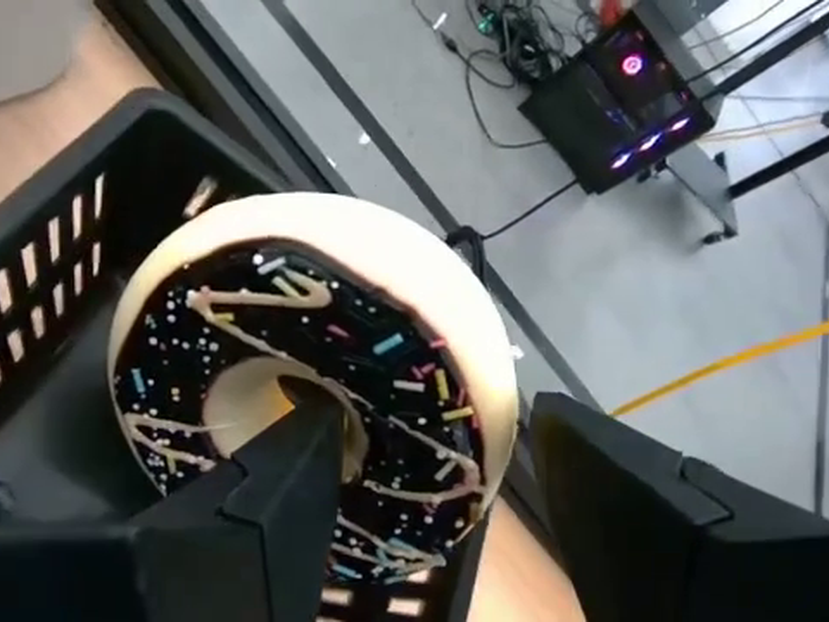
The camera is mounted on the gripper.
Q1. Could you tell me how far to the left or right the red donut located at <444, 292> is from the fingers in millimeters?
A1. There isn't a red donut in this view.

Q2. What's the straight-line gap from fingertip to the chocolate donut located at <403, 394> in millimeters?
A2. 15 mm.

